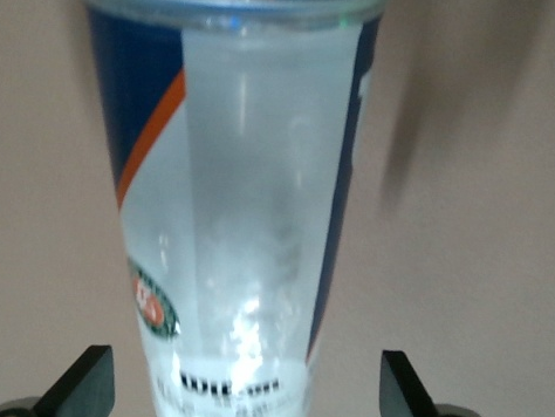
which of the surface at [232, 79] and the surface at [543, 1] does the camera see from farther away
surface at [543, 1]
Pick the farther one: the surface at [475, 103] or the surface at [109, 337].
surface at [109, 337]
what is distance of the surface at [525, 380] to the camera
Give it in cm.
26.6
